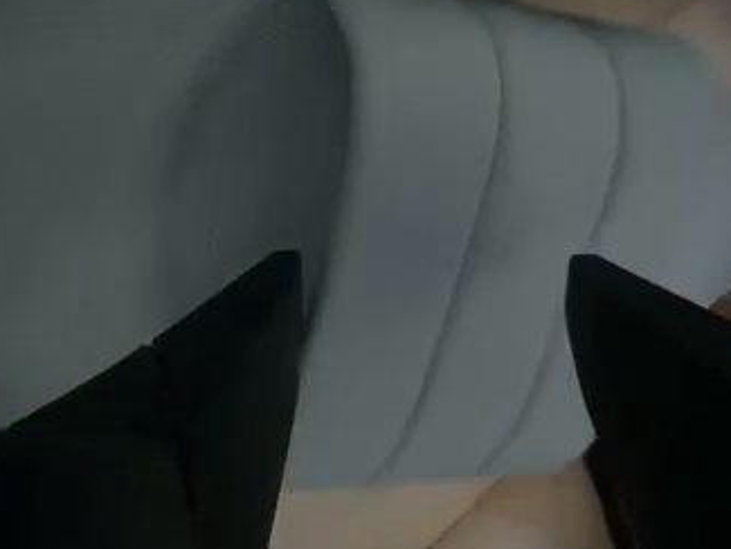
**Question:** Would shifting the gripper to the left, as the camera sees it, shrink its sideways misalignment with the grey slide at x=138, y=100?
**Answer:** Yes

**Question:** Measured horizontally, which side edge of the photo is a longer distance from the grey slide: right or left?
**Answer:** Right

